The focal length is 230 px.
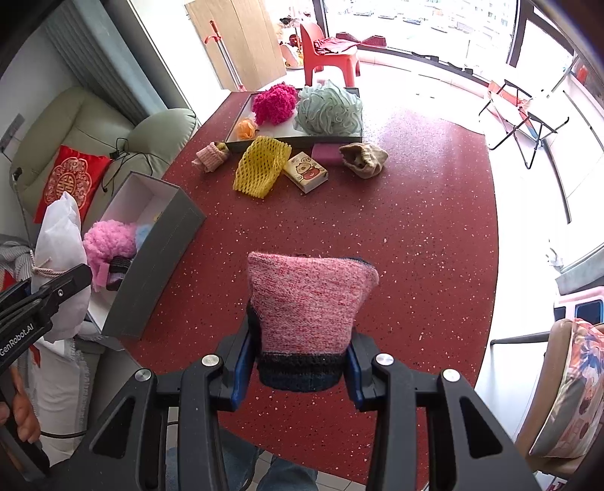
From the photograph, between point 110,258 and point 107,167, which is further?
point 107,167

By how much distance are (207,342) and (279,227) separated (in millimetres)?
225

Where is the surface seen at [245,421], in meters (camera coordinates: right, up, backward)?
(-0.076, -0.246, -0.281)

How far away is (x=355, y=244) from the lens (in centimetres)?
35.2

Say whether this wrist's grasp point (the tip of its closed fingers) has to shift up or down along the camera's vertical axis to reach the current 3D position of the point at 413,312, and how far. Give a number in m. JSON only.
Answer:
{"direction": "down", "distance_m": 0.042}

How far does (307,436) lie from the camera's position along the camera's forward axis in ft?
0.852

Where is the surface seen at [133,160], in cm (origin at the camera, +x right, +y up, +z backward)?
(-64.6, 38.7, -69.5)

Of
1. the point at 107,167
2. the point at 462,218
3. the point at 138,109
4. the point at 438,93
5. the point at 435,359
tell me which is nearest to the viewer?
the point at 435,359

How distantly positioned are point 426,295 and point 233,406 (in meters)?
0.323

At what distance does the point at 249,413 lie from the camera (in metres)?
0.286

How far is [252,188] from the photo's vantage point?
41.5 cm

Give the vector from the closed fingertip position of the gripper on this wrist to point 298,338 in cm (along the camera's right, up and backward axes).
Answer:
(0.0, 0.6, 4.5)

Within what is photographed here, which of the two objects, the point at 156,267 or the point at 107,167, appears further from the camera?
the point at 107,167

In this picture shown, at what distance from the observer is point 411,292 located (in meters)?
0.310

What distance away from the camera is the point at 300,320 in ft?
0.283

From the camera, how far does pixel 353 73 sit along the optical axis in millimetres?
1229

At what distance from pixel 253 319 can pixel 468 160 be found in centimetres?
54.0

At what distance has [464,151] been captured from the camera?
38.1 cm

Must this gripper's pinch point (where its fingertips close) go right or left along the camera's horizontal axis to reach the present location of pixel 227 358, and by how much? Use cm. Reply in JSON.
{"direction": "left", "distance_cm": 2.6}

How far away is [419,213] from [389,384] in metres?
0.360

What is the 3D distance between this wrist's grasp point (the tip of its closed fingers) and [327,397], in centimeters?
22.1

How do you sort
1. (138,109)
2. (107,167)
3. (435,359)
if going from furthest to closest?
(138,109)
(107,167)
(435,359)

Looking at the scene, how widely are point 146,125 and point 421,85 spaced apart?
196.0 cm

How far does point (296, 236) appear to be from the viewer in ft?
1.231

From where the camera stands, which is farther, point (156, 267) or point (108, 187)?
point (108, 187)

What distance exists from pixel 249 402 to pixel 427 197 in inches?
17.63

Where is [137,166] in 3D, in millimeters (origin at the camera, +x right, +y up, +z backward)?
(-597, 345, -679)
